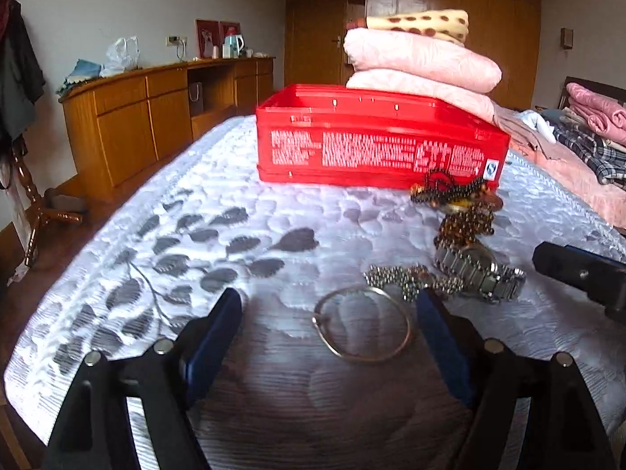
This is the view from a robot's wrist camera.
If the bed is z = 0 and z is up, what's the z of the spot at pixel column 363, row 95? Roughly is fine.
About 57 millimeters.

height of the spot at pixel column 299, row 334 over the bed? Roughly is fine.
About 0 millimeters.

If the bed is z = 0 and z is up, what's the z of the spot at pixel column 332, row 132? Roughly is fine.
About 48 millimeters.

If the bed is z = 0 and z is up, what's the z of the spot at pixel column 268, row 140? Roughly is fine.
About 40 millimeters.

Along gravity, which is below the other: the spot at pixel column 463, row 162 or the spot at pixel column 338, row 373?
The spot at pixel column 338, row 373.

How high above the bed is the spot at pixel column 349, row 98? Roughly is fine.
About 51 millimeters.

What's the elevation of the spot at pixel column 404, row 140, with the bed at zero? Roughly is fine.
About 46 millimeters.

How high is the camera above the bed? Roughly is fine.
About 103 millimeters.

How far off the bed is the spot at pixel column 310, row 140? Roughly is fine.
About 40 millimeters.

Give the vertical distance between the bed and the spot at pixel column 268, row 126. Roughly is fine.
About 52 millimeters.

